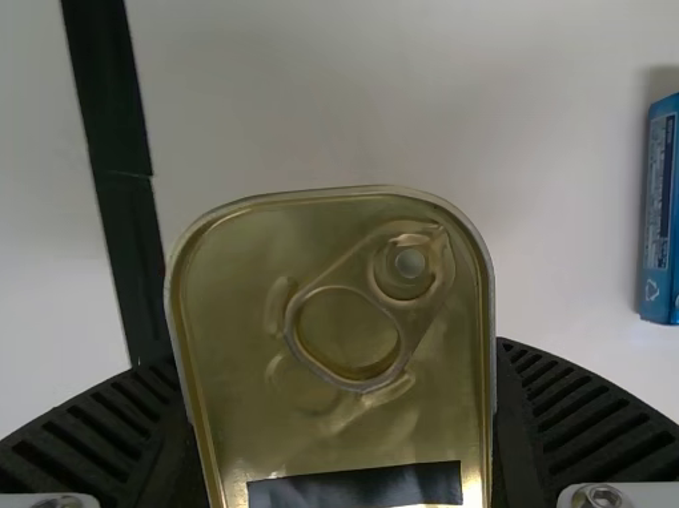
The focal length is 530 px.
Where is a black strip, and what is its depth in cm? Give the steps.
Position in the image: (109, 146)
Opposite edges: (94, 184), (152, 173)
Apparent size = √((152 − 94)² + (184 − 173)²) = 59 px
Physical size ≈ 1.9 cm
Distance from the camera = focal length × physical size ÷ apparent size = 530 × 1.9 ÷ 59 = 17.1 cm
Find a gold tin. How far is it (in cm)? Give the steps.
Position in the image: (348, 438)
Opposite edges: (188, 412), (493, 412)
Apparent size = 493 − 188 = 305 px
Physical size ≈ 5.3 cm
Distance from the camera = focal length × physical size ÷ apparent size = 530 × 5.3 ÷ 305 = 9.2 cm
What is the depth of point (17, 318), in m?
0.177
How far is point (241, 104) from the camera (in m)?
0.174
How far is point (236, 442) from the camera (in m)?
0.091
